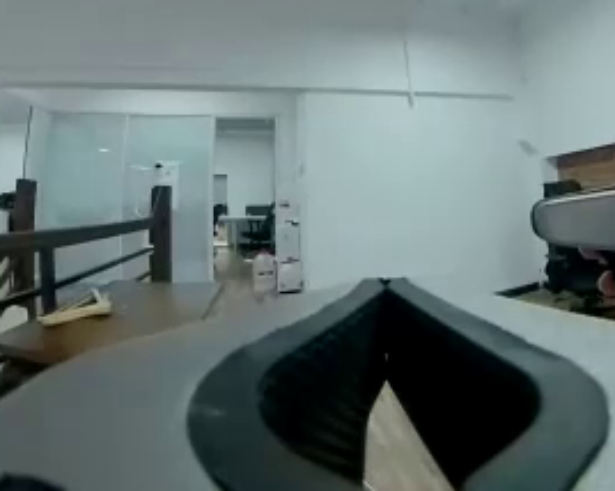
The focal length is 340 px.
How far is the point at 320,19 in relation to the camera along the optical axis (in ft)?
9.620

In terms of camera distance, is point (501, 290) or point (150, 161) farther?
point (150, 161)

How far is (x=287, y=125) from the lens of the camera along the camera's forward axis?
4729mm

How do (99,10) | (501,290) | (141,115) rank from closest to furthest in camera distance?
(99,10) < (501,290) < (141,115)

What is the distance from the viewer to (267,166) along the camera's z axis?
8.599 m

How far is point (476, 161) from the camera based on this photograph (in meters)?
3.342

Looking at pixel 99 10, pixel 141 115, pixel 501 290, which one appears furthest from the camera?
pixel 141 115

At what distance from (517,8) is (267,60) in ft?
10.008

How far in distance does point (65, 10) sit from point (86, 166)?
8.329 feet

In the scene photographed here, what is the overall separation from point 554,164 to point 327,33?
116.81 inches

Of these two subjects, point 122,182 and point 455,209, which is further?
point 122,182

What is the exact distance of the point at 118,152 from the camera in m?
4.890

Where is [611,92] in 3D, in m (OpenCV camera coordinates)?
(2.735, -1.166, 2.169)

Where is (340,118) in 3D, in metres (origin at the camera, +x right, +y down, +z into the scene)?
(0.299, -1.204, 3.174)

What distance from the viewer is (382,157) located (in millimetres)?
3266

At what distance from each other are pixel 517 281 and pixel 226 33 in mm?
4066

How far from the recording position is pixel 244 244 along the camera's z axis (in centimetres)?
830.2

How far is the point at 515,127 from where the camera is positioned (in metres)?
3.308

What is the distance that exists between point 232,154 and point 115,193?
395.4 centimetres

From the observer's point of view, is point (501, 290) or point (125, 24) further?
point (501, 290)

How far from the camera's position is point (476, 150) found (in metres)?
3.322

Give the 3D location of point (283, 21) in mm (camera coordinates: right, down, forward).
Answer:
(-317, -2124, 2914)

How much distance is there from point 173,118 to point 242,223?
12.432ft
